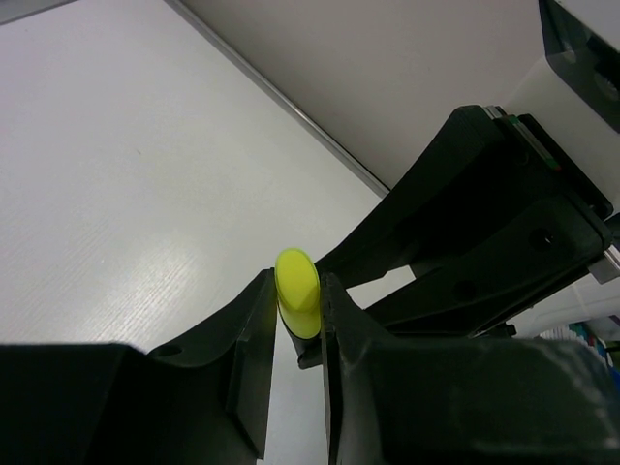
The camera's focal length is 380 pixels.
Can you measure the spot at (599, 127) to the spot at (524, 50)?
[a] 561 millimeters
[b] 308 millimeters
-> a
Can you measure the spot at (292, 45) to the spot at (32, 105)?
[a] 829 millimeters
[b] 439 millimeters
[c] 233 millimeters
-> b
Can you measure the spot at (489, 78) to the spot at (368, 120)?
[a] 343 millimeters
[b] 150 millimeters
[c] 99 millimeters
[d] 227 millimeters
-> d
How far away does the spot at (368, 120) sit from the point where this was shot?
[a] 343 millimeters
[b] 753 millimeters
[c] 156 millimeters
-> b
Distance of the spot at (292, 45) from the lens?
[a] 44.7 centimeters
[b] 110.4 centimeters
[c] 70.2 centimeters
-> c
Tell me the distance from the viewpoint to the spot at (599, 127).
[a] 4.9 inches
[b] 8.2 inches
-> a
